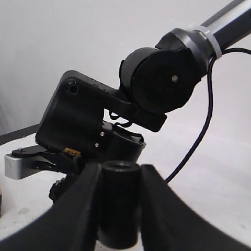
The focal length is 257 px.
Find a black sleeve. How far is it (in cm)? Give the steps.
Position in the image: (117, 201)
Opposite edges: (101, 204), (138, 206)
Span in the image = √((138 − 101)² + (206 − 204)²) = 37 px
True span ≈ 1.5 cm
Distance from the camera = focal length × true span ÷ span in the image = 257 × 1.5 ÷ 37 = 10.4 cm
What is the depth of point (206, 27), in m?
0.274
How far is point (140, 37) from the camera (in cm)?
83.8
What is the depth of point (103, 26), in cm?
90.2
